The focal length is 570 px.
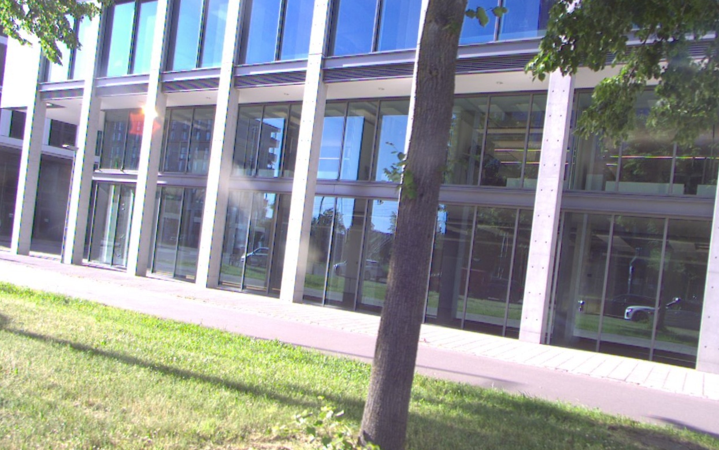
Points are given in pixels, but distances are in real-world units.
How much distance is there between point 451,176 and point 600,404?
584cm

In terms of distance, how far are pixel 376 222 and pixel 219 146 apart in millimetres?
5934

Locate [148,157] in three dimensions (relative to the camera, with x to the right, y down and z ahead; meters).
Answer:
(-7.85, -2.41, 21.59)

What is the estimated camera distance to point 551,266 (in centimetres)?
1368

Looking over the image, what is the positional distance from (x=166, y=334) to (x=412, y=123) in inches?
275

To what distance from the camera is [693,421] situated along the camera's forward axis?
7.34 m

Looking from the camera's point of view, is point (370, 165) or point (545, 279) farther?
point (370, 165)

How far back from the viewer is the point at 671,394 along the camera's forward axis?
9.05m

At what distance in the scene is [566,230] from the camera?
16775mm

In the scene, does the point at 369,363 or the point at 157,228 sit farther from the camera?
the point at 157,228

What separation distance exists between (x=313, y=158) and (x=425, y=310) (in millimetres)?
14548

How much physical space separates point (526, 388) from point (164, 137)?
22.9 metres

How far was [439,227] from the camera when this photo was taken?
11.8 feet

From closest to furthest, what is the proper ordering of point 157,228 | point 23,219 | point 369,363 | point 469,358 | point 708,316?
point 369,363 → point 469,358 → point 708,316 → point 157,228 → point 23,219

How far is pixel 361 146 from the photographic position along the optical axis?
20870 mm

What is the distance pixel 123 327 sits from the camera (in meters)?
9.19

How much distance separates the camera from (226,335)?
9.89 m

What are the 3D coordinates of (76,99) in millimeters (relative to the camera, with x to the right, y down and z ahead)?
(-12038, -5105, 24770)

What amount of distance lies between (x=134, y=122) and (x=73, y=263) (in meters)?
7.81

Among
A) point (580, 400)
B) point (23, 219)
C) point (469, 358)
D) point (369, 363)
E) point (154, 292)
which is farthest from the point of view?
point (23, 219)

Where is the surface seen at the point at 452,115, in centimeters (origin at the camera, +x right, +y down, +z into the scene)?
(58, -65, 360)

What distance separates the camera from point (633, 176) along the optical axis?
25.2m
